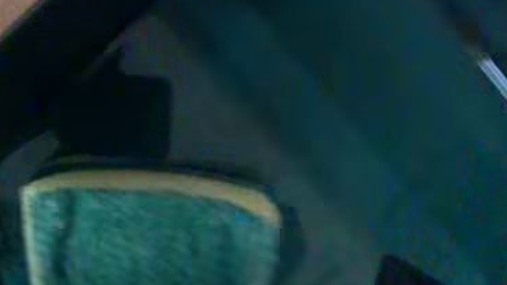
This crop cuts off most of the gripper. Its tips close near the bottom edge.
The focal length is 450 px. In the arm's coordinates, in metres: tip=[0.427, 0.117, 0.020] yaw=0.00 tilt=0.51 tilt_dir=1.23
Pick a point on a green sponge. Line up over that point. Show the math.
Green sponge: at (150, 269)
Where the gripper would land: (181, 272)
Offset right in the picture: about -0.007 m
Offset up in the picture: about 0.001 m
Picture right, in the arm's axes = (cos(yaw), sin(yaw)) = (cos(0.00), sin(0.00)) = (1.000, 0.000)
Picture up, in the arm's axes = (-sin(yaw), cos(yaw)) = (0.000, 1.000)
Move = offset right * picture right + offset up * picture up = -0.007 * (1.000, 0.000) + 0.001 * (0.000, 1.000) = (-0.007, 0.001) m
Goal = tip + move = (0.427, 0.117) + (-0.007, 0.001) = (0.420, 0.118) m
Length of the move = sqrt((-0.007)^2 + 0.001^2) = 0.007 m
Already lined up (within 0.02 m)? 0.007 < 0.02, so yes
